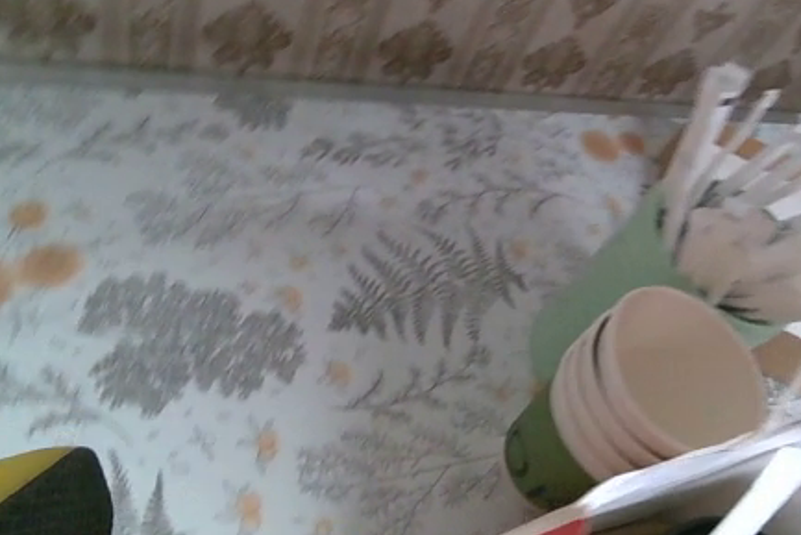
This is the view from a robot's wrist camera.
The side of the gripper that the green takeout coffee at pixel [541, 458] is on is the right.
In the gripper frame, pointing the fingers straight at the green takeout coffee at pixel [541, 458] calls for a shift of 51 mm right and 222 mm down.
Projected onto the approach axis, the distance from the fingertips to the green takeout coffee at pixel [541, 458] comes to 229 mm.
